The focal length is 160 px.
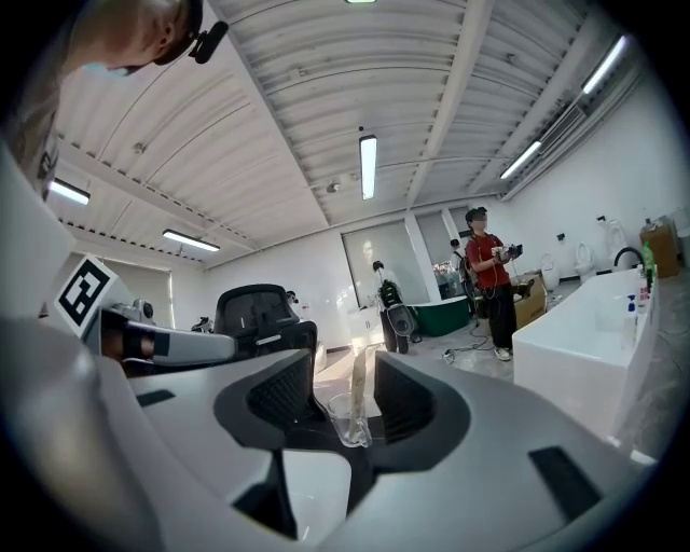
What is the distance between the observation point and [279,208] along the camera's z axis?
108.31 inches

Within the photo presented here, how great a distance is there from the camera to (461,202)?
337.4 centimetres

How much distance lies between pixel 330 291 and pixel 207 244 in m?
2.645

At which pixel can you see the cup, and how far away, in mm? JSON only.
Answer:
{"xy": [347, 423], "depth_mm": 248}

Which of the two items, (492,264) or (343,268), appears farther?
(343,268)

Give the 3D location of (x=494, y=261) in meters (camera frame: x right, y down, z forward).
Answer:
(1.481, -0.106, 1.251)

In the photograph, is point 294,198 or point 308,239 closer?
point 294,198

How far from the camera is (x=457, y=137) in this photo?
5.654 ft

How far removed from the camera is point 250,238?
352.1 centimetres

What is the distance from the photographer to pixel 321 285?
139.14 inches

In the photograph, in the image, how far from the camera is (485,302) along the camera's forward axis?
4.569 ft

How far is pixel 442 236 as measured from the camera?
11.445 ft

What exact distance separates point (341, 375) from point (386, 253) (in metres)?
2.627

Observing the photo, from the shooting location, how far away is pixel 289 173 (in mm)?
2020

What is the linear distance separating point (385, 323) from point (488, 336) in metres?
1.566

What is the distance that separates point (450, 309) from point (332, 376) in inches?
91.02

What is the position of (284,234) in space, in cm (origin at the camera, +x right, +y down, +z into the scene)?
(-140.5, -90.5, 372.1)

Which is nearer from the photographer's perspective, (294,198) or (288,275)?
(294,198)
